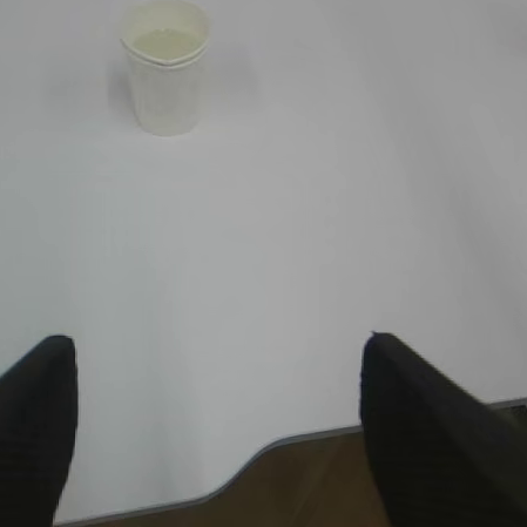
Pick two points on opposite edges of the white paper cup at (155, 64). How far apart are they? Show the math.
Physical span: about 5.1 cm
Endpoints: (129, 62), (200, 70)
Span in the image = sqrt((200 - 129)^2 + (70 - 62)^2) = 71 px
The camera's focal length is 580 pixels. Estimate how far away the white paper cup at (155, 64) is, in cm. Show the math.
Depth = focal length * physical span / span in the image = 580 * 5.1 / 71 = 41.7 cm
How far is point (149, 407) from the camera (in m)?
0.343
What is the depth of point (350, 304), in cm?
38.9
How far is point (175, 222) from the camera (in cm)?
42.1
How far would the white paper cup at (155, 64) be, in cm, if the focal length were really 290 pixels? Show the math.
Depth = focal length * physical span / span in the image = 290 * 5.1 / 71 = 20.8 cm
